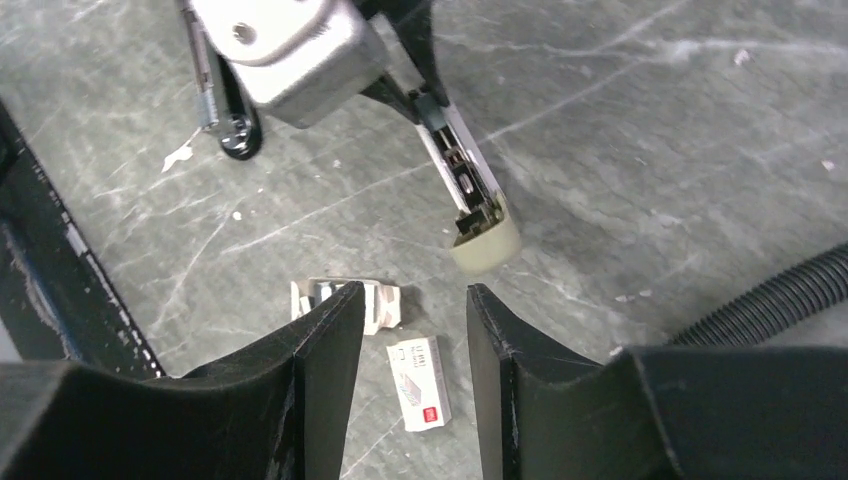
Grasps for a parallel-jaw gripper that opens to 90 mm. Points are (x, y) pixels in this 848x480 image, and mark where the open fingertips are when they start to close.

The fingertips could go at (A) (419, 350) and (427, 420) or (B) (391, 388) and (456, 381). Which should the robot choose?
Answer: B

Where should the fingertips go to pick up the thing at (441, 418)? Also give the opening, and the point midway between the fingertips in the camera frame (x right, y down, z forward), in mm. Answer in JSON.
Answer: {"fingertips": [[387, 384], [459, 374]], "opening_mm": 51, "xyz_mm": [-6, 94, 286]}

